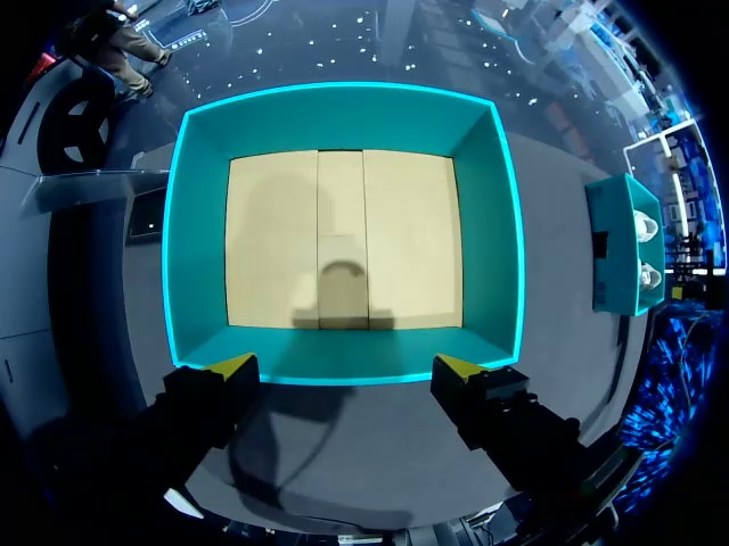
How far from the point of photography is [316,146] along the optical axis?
0.314 meters

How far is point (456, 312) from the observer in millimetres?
338

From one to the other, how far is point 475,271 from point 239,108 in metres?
0.363

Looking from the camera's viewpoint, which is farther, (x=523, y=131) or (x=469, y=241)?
(x=523, y=131)

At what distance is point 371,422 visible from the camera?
0.342 metres

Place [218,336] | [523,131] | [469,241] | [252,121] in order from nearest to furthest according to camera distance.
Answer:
[252,121], [218,336], [469,241], [523,131]

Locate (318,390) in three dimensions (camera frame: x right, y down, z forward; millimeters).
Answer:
(-58, 183, 339)

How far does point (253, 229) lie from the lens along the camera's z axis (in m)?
0.327

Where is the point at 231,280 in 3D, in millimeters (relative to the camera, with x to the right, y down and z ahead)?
(-186, 12, 328)

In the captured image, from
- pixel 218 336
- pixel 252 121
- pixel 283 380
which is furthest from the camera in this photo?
pixel 218 336

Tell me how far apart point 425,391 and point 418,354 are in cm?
15.0

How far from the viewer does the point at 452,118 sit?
0.780 feet

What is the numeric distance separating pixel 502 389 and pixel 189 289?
0.300 meters

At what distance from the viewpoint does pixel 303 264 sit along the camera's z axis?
0.330m

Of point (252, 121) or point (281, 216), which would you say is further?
point (281, 216)

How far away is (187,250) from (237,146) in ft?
0.559

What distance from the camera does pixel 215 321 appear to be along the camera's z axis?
29.3 cm

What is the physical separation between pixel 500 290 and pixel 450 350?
0.090 m

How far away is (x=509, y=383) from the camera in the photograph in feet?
0.202

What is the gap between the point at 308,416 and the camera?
0.339 metres

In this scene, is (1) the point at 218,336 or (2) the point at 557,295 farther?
(2) the point at 557,295

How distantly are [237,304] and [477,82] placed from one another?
62.5cm

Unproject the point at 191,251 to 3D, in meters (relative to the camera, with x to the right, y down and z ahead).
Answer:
(-0.197, -0.024, 0.241)
